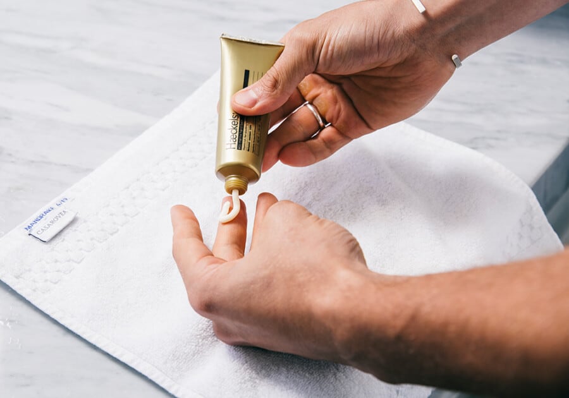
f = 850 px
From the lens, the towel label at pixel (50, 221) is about 56.5 cm away.
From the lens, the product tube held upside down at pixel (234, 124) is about 55.2 cm away.
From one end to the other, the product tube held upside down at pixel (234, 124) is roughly 12.1 cm.
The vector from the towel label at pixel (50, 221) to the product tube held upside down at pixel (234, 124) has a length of 14.0 cm.
